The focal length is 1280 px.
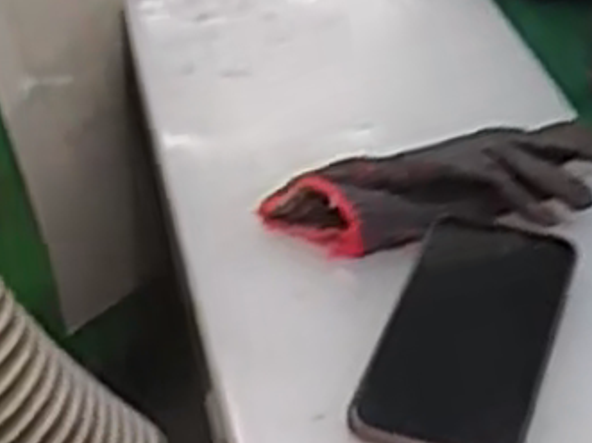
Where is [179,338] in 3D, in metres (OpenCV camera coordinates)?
(-0.097, 0.098, 1.075)

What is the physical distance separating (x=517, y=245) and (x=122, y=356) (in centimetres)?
52.8

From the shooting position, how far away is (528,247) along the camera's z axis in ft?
2.081

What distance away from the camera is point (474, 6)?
848mm

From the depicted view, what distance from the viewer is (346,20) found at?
2.882ft

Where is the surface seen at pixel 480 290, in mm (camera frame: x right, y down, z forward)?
(87, 32, 604)

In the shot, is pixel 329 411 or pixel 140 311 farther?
pixel 140 311

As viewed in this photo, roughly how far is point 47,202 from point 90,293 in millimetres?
95

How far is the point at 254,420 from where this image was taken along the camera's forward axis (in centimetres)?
56.5

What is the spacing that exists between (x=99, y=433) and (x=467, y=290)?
1.102 feet

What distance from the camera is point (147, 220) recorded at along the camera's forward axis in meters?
1.011

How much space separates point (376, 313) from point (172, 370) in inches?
20.20

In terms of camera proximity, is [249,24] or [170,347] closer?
[249,24]

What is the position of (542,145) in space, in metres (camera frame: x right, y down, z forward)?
(0.138, -0.042, 0.715)

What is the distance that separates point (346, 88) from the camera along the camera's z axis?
0.805 m

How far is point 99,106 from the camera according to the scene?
95.2 centimetres

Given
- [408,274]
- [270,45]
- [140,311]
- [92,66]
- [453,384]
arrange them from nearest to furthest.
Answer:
[453,384], [408,274], [270,45], [92,66], [140,311]

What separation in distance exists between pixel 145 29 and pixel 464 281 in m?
0.367

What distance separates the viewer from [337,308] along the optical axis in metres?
0.612

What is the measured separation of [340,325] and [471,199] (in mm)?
108

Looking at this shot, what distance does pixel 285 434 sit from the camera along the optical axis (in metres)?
0.558

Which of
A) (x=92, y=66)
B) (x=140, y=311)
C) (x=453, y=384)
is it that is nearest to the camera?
(x=453, y=384)

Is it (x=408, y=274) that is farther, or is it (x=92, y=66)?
(x=92, y=66)
